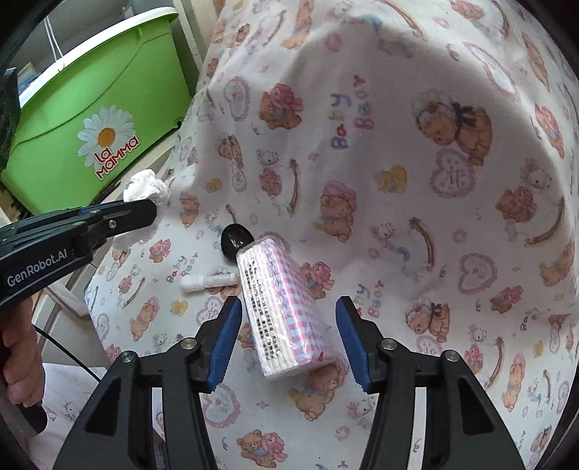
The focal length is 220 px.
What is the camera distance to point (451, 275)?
0.396 ft

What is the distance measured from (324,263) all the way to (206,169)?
5.34 inches

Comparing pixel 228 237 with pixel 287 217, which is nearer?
pixel 287 217

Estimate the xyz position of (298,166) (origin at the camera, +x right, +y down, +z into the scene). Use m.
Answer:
(0.006, -0.048, 0.134)

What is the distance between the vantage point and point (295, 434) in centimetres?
10.3

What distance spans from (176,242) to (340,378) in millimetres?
201

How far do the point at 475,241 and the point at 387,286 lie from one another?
0.230 ft

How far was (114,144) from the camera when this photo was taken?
0.271 metres

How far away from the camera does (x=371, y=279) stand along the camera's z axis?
0.150 m

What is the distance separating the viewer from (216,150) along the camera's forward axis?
0.182 m

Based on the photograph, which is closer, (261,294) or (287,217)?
(261,294)

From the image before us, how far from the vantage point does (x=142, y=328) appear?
0.164m

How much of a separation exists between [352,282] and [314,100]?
12.1 cm

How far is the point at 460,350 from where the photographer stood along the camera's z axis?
10.8 cm

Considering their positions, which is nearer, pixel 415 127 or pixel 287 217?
pixel 415 127

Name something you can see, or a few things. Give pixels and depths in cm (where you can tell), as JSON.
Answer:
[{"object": "green bin", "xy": [98, 119]}, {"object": "tissue pack", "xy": [286, 311], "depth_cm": 10.0}, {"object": "black spoon", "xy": [235, 240], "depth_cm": 18.7}, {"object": "small white tube", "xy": [210, 280], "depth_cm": 17.2}]

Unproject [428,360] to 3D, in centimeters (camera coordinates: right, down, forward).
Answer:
(5.4, 4.5, 6.5)

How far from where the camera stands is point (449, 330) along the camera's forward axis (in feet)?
0.391
